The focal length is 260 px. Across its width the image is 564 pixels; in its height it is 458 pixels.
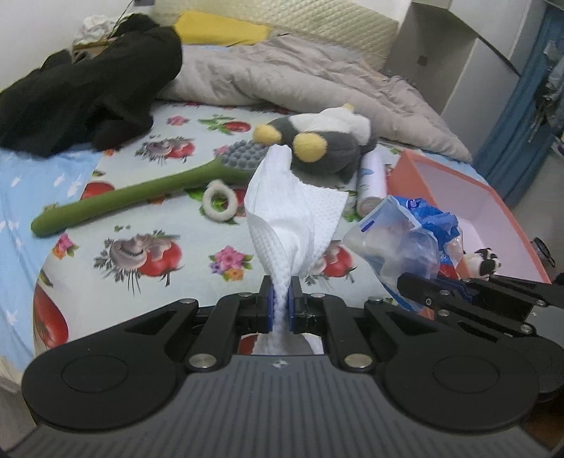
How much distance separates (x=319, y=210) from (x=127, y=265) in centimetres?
25.5

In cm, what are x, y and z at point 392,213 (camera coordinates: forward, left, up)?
(20.5, -9.1, 0.6)

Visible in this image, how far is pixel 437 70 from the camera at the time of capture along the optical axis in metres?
1.652

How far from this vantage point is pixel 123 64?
416mm

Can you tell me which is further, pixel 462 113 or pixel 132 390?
pixel 462 113

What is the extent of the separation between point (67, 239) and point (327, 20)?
2.017m

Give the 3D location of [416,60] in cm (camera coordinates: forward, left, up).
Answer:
(174.4, -116.6, 138.9)

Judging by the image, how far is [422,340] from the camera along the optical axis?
64 millimetres

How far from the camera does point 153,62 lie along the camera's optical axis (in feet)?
1.544

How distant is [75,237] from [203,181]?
0.753ft

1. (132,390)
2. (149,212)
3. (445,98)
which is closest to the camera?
(132,390)

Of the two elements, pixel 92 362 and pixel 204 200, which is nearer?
pixel 92 362

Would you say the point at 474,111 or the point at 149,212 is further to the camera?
the point at 474,111

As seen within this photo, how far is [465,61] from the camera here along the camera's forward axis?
134.2 cm

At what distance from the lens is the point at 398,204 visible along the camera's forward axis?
0.660ft

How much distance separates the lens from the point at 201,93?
64.3 centimetres

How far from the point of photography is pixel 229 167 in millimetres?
437

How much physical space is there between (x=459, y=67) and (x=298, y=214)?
218.0 cm

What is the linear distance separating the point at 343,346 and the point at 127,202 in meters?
0.386

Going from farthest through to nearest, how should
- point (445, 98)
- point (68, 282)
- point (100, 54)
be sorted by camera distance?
point (445, 98) > point (100, 54) > point (68, 282)

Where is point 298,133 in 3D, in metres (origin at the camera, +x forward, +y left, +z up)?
(0.484, -0.033, 0.167)

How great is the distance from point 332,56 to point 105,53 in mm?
953

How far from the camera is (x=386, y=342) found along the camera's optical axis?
7.1cm
